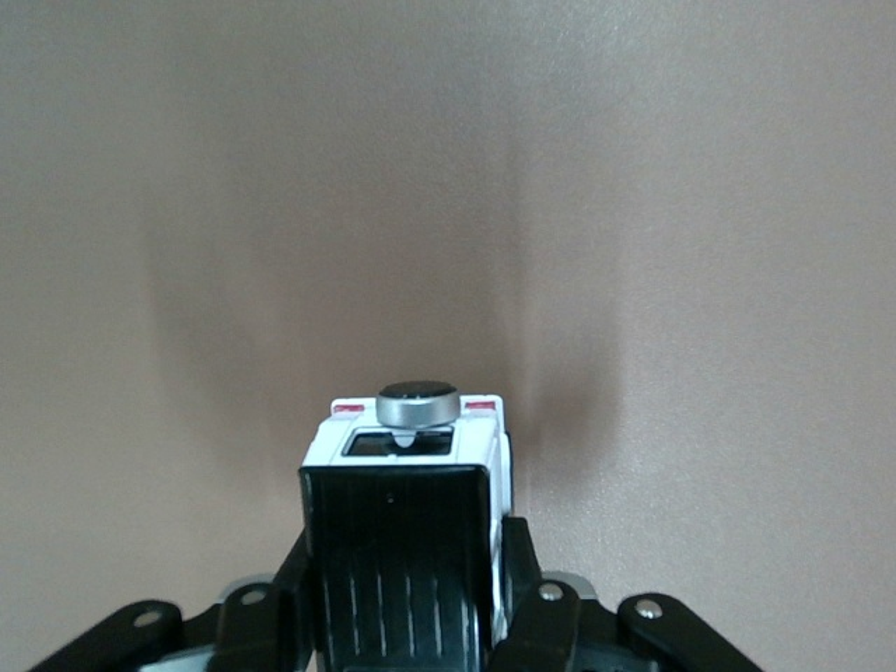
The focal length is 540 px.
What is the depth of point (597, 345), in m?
0.160
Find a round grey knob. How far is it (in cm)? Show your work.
Pixel: (417, 405)
Edges: (375, 405), (459, 405)
Apparent size = 459 - 375 = 84 px
Physical size: about 2.1 cm
Depth = focal length * physical size / apparent size = 540 * 2.1 / 84 = 13.5 cm
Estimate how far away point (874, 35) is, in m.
0.141
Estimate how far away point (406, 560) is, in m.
0.120
